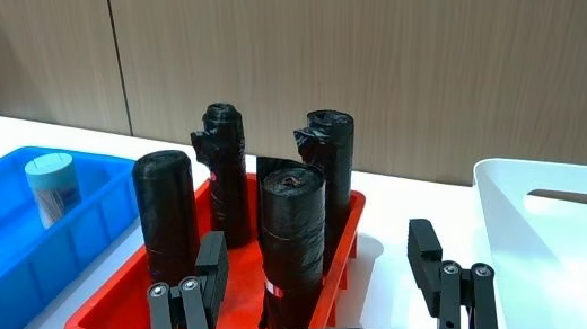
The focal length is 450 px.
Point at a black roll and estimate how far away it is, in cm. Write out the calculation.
Location: (163, 172)
Edges: (142, 221), (196, 215)
Size in pixels = √((196 − 142)² + (221 − 215)²) = 54 px
Real size ≈ 4.2 cm
Depth = focal length × real size / size in pixels = 450 × 4.2 / 54 = 35.0 cm
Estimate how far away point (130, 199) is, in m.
0.536
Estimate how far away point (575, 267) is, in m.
0.456
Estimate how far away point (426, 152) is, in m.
0.616
